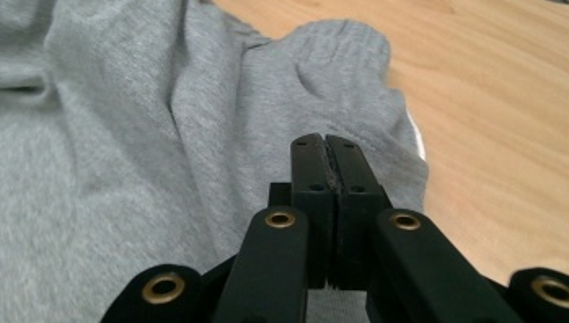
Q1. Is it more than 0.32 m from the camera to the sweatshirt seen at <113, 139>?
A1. Nope

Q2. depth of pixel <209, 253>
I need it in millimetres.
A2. I'd say 153 mm.

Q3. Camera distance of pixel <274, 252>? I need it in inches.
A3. It's about 2.6 in away.

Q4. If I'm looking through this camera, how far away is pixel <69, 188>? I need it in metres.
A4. About 0.178 m from the camera.

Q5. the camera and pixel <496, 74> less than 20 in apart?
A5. Yep

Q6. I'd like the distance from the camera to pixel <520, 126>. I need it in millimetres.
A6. Somewhere near 200 mm.

